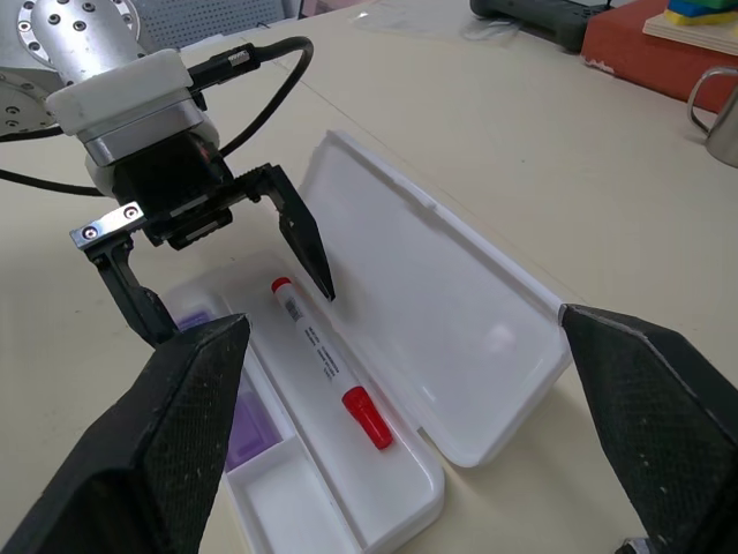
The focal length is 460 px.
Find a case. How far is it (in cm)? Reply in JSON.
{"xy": [452, 337], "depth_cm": 21.7}
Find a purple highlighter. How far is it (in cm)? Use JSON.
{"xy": [255, 433], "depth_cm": 23.0}
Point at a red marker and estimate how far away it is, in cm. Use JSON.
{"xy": [354, 397], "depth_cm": 23.9}
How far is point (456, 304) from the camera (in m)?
0.21
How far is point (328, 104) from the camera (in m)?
0.50
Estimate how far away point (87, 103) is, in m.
0.15
